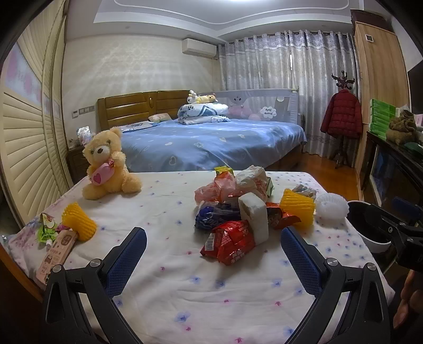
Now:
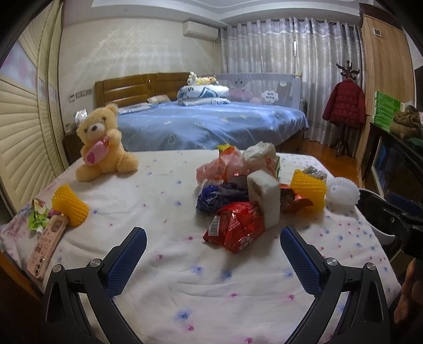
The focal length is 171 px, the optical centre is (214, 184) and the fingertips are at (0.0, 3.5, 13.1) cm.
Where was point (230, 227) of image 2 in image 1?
[222, 243]
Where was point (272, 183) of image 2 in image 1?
[259, 204]
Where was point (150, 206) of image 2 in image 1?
[153, 225]
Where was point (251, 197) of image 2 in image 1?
[242, 216]
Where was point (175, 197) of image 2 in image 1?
[176, 216]
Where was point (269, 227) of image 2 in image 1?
[259, 243]
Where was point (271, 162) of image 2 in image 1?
[261, 184]
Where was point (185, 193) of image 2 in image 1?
[185, 212]
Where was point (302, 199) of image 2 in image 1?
[291, 216]
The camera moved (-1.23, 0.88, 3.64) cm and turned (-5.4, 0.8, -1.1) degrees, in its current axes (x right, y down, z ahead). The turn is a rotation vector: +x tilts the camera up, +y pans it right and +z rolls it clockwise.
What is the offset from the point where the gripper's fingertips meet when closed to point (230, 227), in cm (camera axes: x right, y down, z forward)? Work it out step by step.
Match in image 1: (222, 243)
Lens distortion: too large to triangulate
Depth by eye ≈ 20.7 cm
Right of the camera = (x − centre x) × depth ÷ focal length = (230 − 214) × 20.7 ÷ 171 = 1.9 cm
Down from the camera = (y − centre y) × depth ÷ focal length = (227 − 184) × 20.7 ÷ 171 = 5.2 cm
From the fingertips = (right, down, depth) − fingertips = (1.9, 5.2, 20.7) − (0.0, 3.5, 13.1) = (1.9, 1.7, 7.6) cm
If I closed now, would that point be between the fingertips? no
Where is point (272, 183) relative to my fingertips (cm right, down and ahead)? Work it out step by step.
Match in image 1: (259, 204)
Lens distortion: small
Without the rotation = (259, 204) rotated by (5.4, -0.8, 1.1) degrees = (256, 189)
Parallax in x = 256 − 272 = -16 px
Pixels from centre = 256 − 214 = 42 px
Depth = (focal length × move right − pixels from centre × move ahead) ÷ parallax = (171 × (-1.23) − 42 × 3.64) ÷ (-16) = (-210.33 − 152.88) ÷ (-16) = -363.21 ÷ (-16) = 22.7 cm
Right of the camera ≈ 8.0 cm
Down from the camera ≈ -0.2 cm
From the fingertips = (right, down, depth) − fingertips = (8.0, -0.2, 22.7) − (0.0, 3.5, 13.1) = (8.0, -3.7, 9.6) cm
If I closed now, would that point be between the fingertips? no
